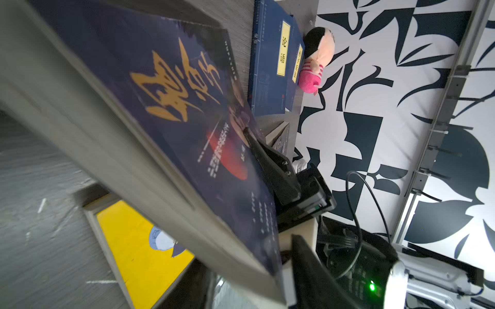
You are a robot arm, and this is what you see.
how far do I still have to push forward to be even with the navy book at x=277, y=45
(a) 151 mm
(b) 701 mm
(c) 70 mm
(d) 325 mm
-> d
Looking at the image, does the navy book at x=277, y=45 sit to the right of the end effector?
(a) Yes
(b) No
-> a
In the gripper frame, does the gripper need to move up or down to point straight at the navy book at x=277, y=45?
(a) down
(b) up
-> b
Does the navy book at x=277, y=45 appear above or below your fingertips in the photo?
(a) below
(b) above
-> b
